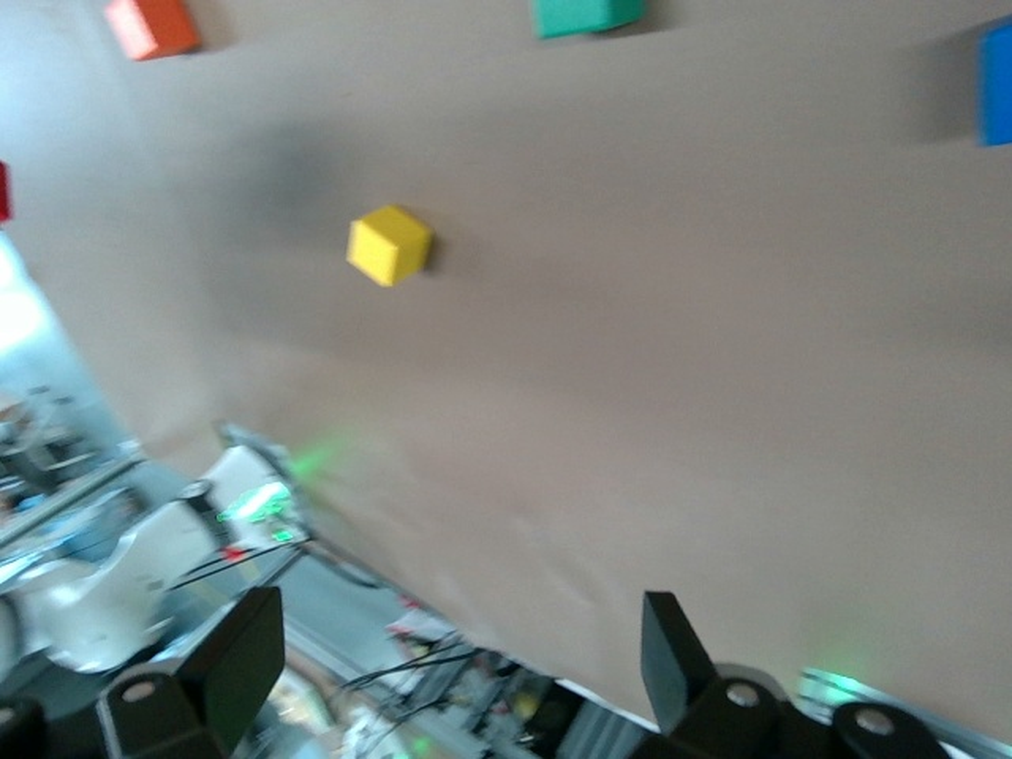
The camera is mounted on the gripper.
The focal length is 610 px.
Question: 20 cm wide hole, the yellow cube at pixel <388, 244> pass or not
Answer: yep

